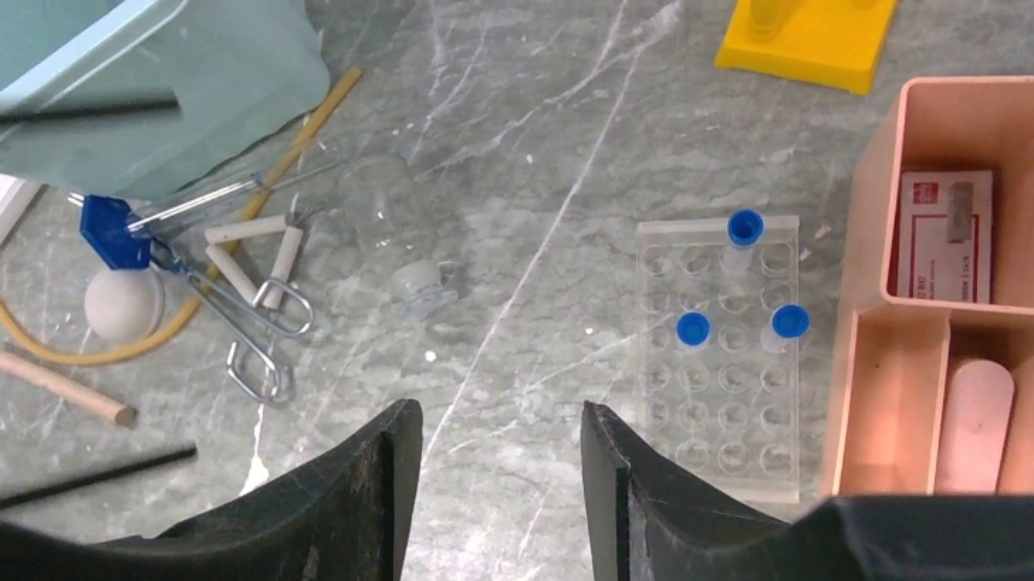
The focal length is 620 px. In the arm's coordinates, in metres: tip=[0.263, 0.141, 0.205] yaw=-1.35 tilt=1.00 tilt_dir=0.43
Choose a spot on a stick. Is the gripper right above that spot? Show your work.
Stick: at (77, 394)
Going straight down, the gripper lands at: (625, 408)
Gap right in the image ≈ -0.393 m
Gap up in the image ≈ 0.007 m
Image right, in the arm's axes = (cos(yaw), sin(yaw)) = (cos(-1.35), sin(-1.35)) = (0.219, -0.976)
Image up, in the arm's axes = (-sin(yaw), cos(yaw)) = (0.976, 0.219)
Move = gap right × image right + gap up × image up = -0.393 × (0.219, -0.976) + 0.007 × (0.976, 0.219) = (-0.079, 0.385) m
Target = tip + move = (0.263, 0.141) + (-0.079, 0.385) = (0.184, 0.526) m
Length of the move = √((-0.079)² + 0.385²) = 0.393 m
Lined up (within 0.02 m)? 0.393 ≥ 0.02, so no
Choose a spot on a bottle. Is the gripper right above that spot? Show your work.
Bottle: at (378, 188)
Going straight down, the gripper lands at: (625, 408)
Gap right in the image ≈ -0.152 m
Gap up in the image ≈ 0.137 m
Image right, in the arm's axes = (cos(yaw), sin(yaw)) = (cos(-1.35), sin(-1.35)) = (0.219, -0.976)
Image up, in the arm's axes = (-sin(yaw), cos(yaw)) = (0.976, 0.219)
Move = gap right × image right + gap up × image up = -0.152 × (0.219, -0.976) + 0.137 × (0.976, 0.219) = (0.100, 0.178) m
Target = tip + move = (0.263, 0.141) + (0.100, 0.178) = (0.363, 0.319) m
Length of the move = √(0.100² + 0.178²) = 0.204 m
Lined up (within 0.02 m)? 0.204 ≥ 0.02, so no
